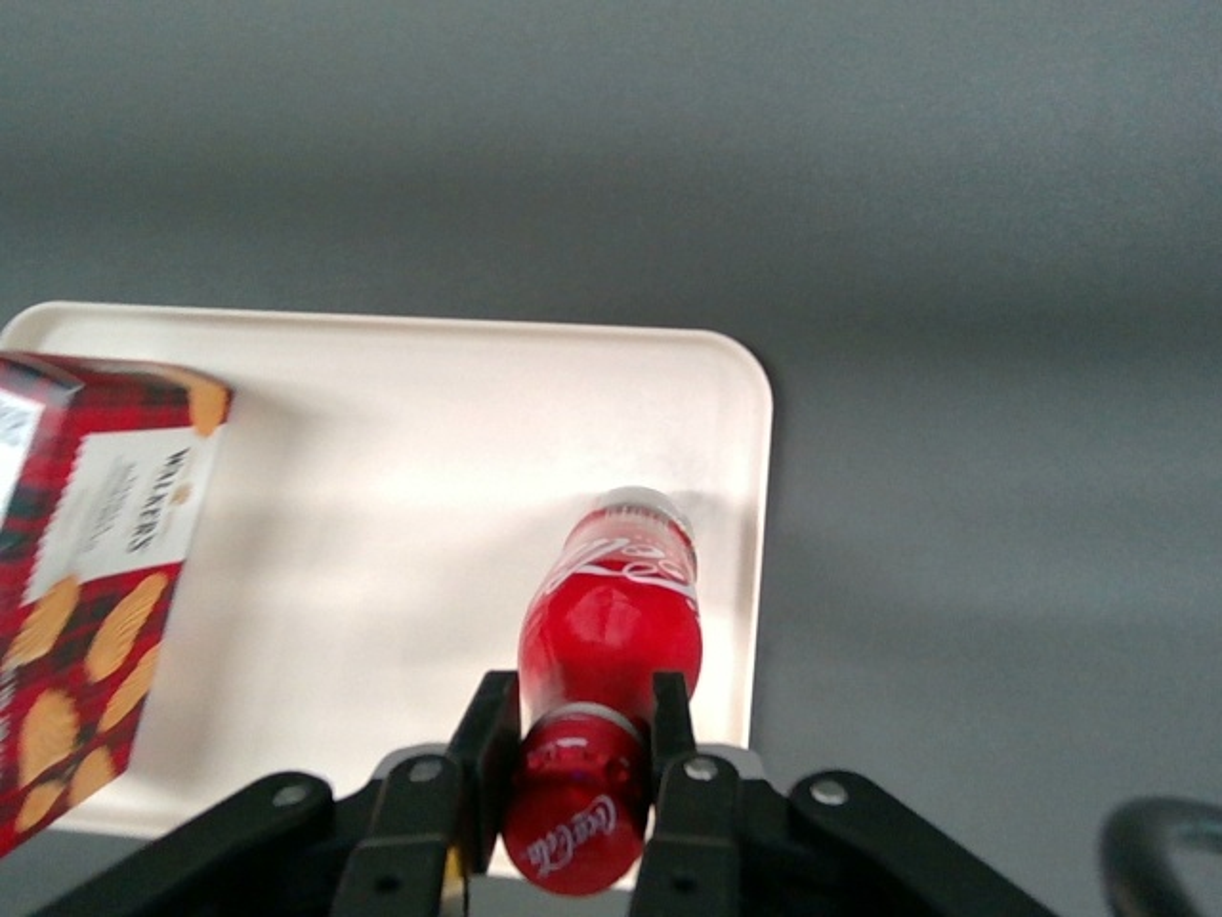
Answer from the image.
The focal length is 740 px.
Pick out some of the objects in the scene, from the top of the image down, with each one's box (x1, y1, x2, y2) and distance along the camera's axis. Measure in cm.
white tray: [0, 302, 771, 837], 35.7 cm
red shortbread box: [0, 352, 231, 854], 29.0 cm

